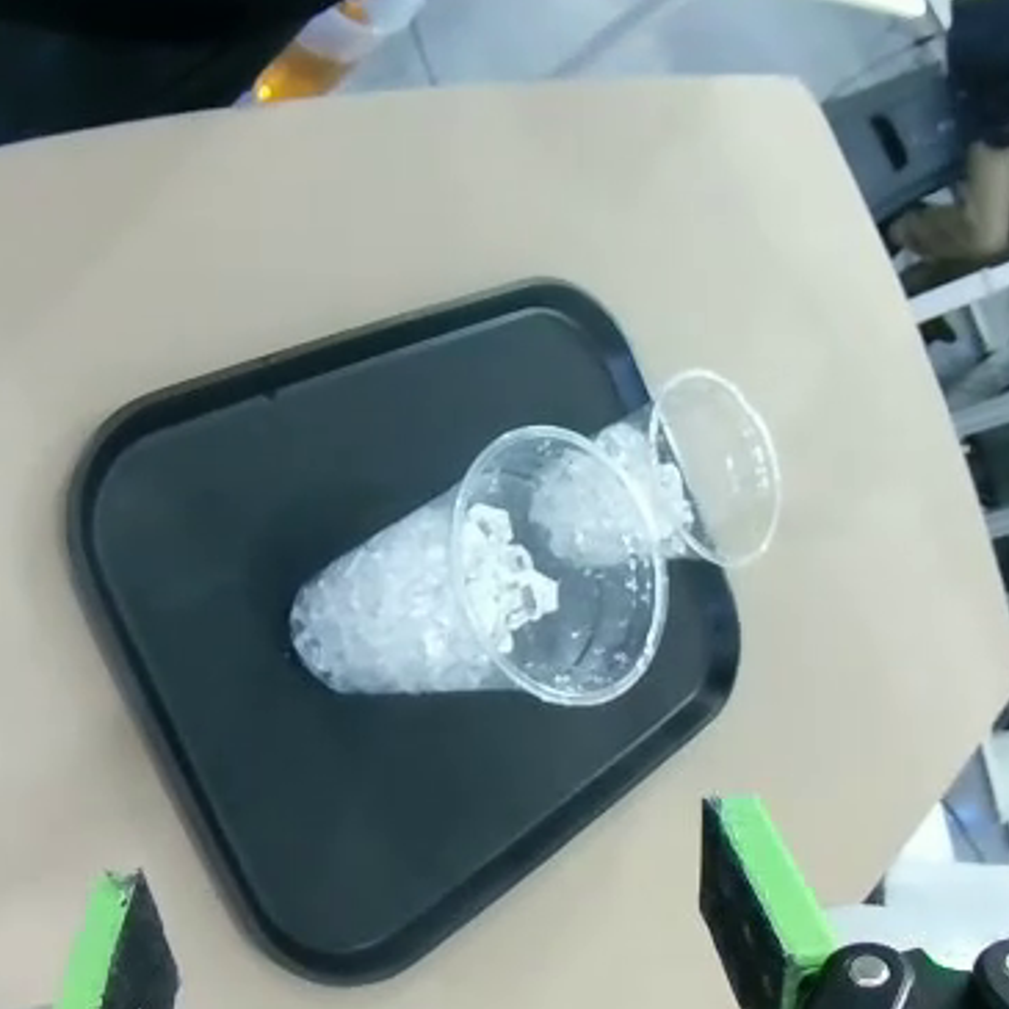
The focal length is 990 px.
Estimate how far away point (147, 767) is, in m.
0.39
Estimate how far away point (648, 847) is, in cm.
53.2
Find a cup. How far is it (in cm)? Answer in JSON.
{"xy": [471, 595], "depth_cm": 31.0}
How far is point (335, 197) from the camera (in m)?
0.47
